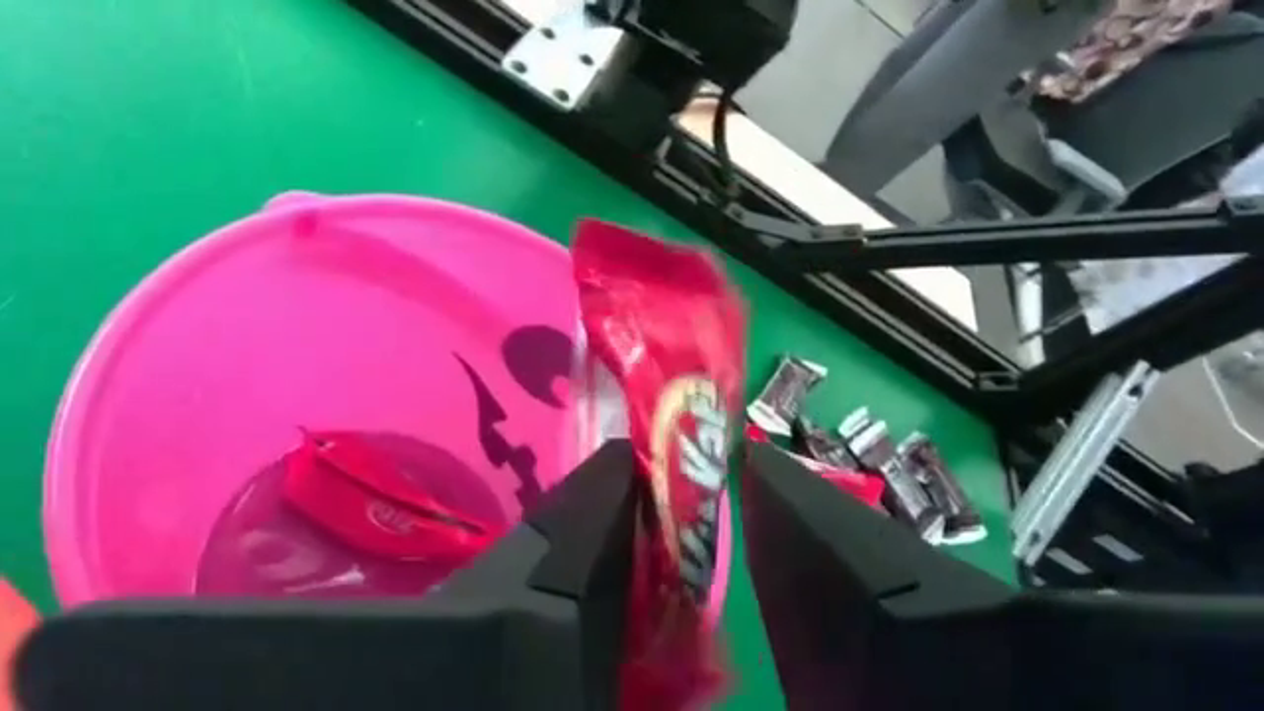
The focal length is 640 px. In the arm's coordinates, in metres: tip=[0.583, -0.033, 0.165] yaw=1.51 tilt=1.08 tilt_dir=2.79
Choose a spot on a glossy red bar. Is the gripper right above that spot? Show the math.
Glossy red bar: at (662, 474)
Spot straight below the gripper: (695, 472)
Offset right in the picture ≈ -0.013 m
Offset up in the picture ≈ -0.009 m
Picture right, in the arm's axes = (cos(yaw), sin(yaw)) = (cos(1.51), sin(1.51)) = (0.061, 0.998)
Picture up, in the arm's axes = (-sin(yaw), cos(yaw)) = (-0.998, 0.061)
Move = offset right * picture right + offset up * picture up = -0.013 * (0.061, 0.998) + (-0.009) * (-0.998, 0.061) = (0.008, -0.014) m
Target = tip + move = (0.583, -0.033) + (0.008, -0.014) = (0.591, -0.047) m
Distance to move = sqrt(0.008^2 + (-0.014)^2) = 0.016 m
Lined up (within 0.02 m)? 0.016 < 0.02, so yes
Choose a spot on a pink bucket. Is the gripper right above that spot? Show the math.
Pink bucket: at (297, 376)
Spot straight below the gripper: (695, 472)
Offset right in the picture ≈ -0.073 m
Offset up in the picture ≈ 0.063 m
Picture right, in the arm's axes = (cos(yaw), sin(yaw)) = (cos(1.51), sin(1.51)) = (0.061, 0.998)
Picture up, in the arm's axes = (-sin(yaw), cos(yaw)) = (-0.998, 0.061)
Move = offset right * picture right + offset up * picture up = -0.073 * (0.061, 0.998) + 0.063 * (-0.998, 0.061) = (-0.067, -0.069) m
Target = tip + move = (0.583, -0.033) + (-0.067, -0.069) = (0.516, -0.102) m
Distance to move = sqrt((-0.067)^2 + (-0.069)^2) = 0.096 m
Lined up (within 0.02 m)? 0.096 >= 0.02, so no
